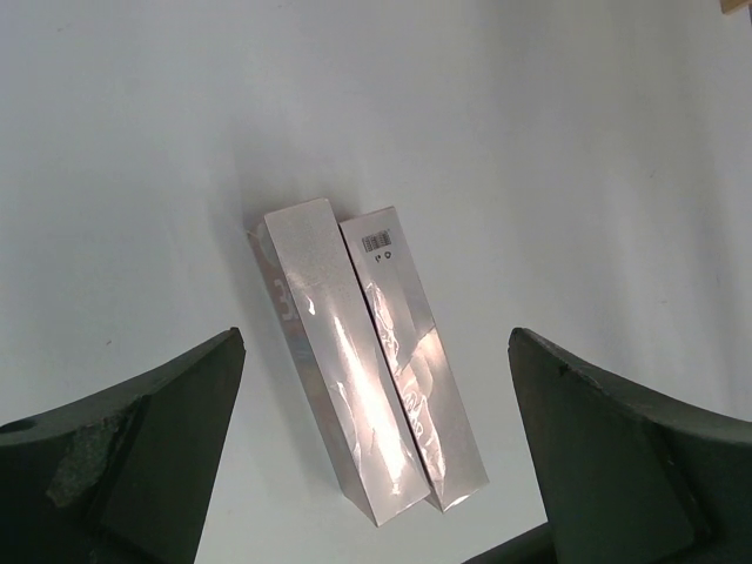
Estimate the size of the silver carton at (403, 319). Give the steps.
True size ≈ 19.5 cm
Opposite edges: (368, 213), (462, 499)
Apparent size = √((462 - 368)² + (499 - 213)²) = 301 px
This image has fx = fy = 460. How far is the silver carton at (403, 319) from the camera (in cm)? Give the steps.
Distance = focal length · true size / apparent size = 460 · 19.5 / 301 = 29.8 cm
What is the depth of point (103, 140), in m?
0.274
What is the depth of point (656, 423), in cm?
7.3
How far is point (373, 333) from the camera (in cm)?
28.0
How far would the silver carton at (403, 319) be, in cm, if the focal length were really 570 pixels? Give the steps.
Distance = focal length · true size / apparent size = 570 · 19.5 / 301 = 36.9 cm
